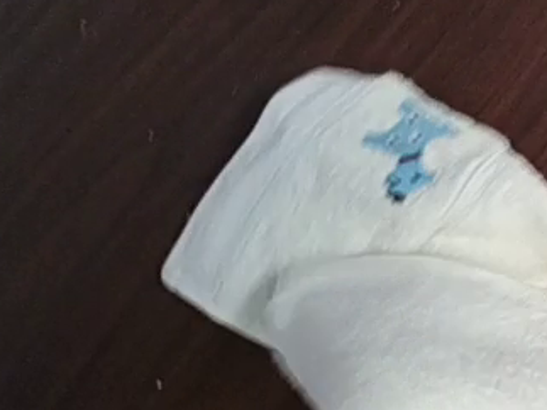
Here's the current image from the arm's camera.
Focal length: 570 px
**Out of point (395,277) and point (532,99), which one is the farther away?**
point (532,99)

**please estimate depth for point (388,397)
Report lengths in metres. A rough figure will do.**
roughly 0.18 m

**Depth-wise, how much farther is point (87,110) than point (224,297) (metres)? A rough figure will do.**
roughly 0.05 m

